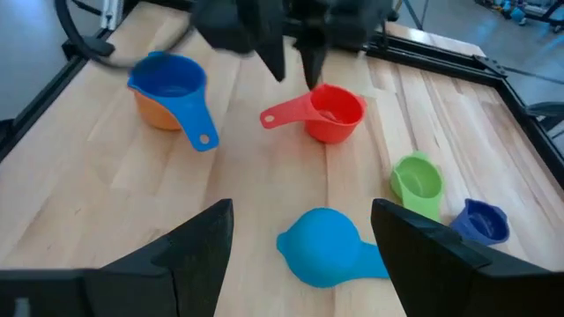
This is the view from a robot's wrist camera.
Q: Would translating the gripper in the image's +x direction increase its horizontal distance from the light blue cup @ (167, 76)?
Options: Yes | No
A: Yes
Q: Which is farther from the fingertips of the gripper in this image, the green cup @ (416, 180) or the handle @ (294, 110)?
Options: the green cup | the handle
A: the green cup
Q: Going by the photo, to move the light blue cup @ (167, 76) to where the dark blue cup @ (480, 223) is, would you go right or left?
Options: left | right
A: right
Q: Which way, up or down in the image, would the light blue cup @ (167, 76) have to slide to end up at the green cup @ (416, 180)?
Options: down | up
A: down
